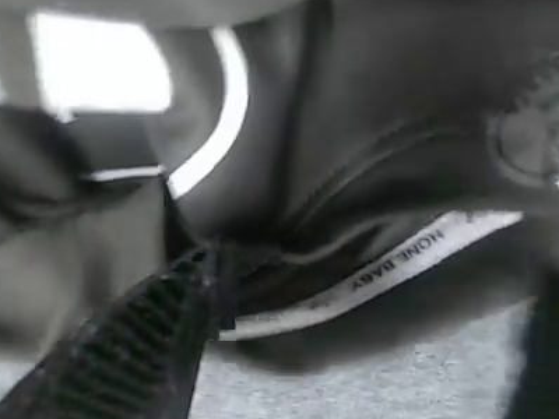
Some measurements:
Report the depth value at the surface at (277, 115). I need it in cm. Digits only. 13.3
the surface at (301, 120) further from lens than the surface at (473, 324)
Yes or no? No
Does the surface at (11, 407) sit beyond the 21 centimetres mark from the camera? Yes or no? No
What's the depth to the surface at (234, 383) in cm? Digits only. 22.2
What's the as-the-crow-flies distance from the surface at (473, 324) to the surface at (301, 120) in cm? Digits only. 9.9
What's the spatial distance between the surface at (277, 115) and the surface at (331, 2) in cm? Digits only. 2.6
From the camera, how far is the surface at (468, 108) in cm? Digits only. 13.4
